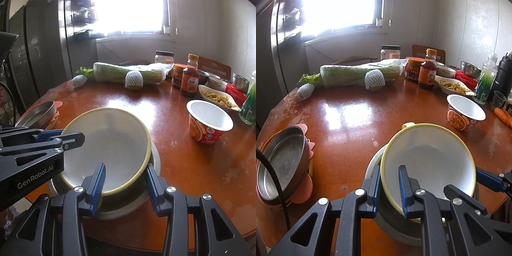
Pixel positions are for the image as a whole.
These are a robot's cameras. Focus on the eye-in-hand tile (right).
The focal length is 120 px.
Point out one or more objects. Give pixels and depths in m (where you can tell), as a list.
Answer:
- instant noodle cup (464, 112)
- round table (349, 122): 0.263 m
- metal pan (280, 159)
- wrapped cabbage (357, 76): 0.369 m
- larger grey metal bowl (398, 226): 0.086 m
- green bottle (486, 80): 0.311 m

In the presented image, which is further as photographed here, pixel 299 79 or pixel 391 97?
pixel 299 79

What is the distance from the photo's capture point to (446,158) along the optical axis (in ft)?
0.47

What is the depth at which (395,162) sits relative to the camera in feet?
0.43

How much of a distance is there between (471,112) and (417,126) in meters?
0.24

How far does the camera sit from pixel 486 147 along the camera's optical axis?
0.21m

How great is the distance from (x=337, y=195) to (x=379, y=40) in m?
1.44

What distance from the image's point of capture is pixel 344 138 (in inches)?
8.91

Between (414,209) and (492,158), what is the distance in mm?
260

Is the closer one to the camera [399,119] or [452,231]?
[452,231]

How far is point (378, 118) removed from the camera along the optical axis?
0.891 ft

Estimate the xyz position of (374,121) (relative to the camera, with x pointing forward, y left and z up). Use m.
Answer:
(0.265, 0.021, 0.014)

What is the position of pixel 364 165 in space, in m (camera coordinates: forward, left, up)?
(0.185, 0.032, -0.060)

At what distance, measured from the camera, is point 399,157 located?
0.14m

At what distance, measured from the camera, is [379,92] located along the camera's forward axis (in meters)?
0.37

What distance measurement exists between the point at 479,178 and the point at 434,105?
259 millimetres

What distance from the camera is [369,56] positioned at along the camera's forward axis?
119.9 cm

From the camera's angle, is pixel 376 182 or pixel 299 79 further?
pixel 299 79
